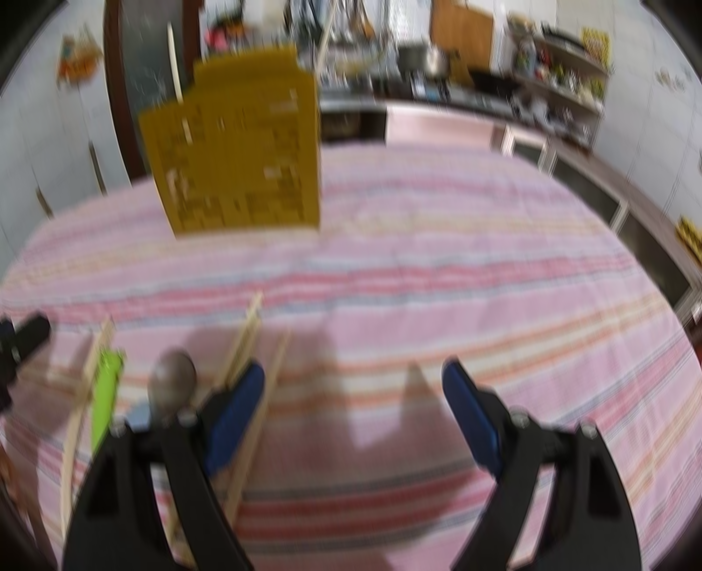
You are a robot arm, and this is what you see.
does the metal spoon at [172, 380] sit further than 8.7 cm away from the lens yes
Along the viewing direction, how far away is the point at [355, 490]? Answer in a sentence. The point at [355, 490] has a depth from the camera of 9.7 cm.
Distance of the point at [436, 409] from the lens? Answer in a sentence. The distance between the lens and the point at [436, 409] is 12.5 cm.
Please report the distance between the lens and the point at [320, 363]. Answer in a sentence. From the viewpoint of this photo, the point at [320, 363] is 14.2 cm away.
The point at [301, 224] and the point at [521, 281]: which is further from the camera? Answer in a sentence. Looking at the point at [301, 224] and the point at [521, 281], the one further back is the point at [301, 224].
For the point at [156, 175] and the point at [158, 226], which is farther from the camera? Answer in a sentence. From the camera's viewpoint, the farther of the point at [156, 175] and the point at [158, 226] is the point at [158, 226].
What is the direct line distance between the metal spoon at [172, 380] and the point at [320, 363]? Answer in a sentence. Between the metal spoon at [172, 380] and the point at [320, 363], the distance is 8.9 cm.
